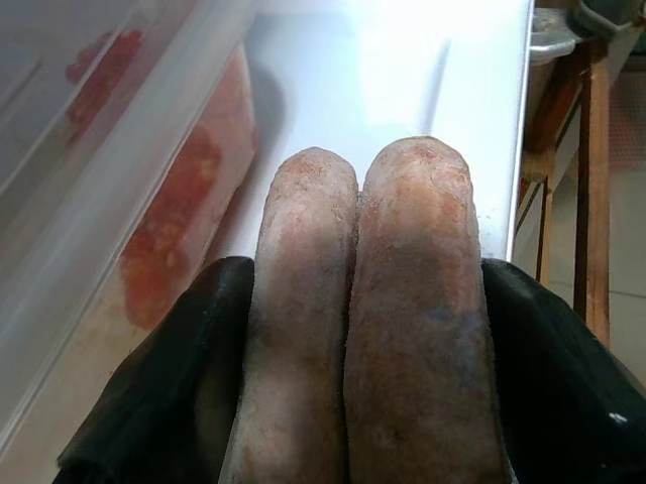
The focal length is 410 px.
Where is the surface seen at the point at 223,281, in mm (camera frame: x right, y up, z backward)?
(-20, -8, -78)

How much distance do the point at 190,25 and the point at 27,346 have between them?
8.2cm

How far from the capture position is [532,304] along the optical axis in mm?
68

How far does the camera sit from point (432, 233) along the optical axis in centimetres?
7.3

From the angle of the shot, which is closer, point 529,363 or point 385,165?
point 529,363

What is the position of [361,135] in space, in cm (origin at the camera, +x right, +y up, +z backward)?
(1.4, 4.2, -15.9)

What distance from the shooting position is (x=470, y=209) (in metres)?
0.082

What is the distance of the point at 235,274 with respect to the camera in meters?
0.081

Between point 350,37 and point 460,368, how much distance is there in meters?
0.163

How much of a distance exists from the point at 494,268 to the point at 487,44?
127 mm

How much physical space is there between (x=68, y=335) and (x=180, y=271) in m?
0.045

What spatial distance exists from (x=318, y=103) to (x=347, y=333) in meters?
0.121

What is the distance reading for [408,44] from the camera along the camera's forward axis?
17.5 cm

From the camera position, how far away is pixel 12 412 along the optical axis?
0.232 feet

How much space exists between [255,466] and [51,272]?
0.173 ft

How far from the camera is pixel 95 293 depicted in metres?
0.081

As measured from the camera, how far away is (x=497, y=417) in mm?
61

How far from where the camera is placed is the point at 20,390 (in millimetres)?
72

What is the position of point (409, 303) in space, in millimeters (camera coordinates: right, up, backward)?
(14, -10, -67)

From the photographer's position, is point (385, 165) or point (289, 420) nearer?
point (289, 420)
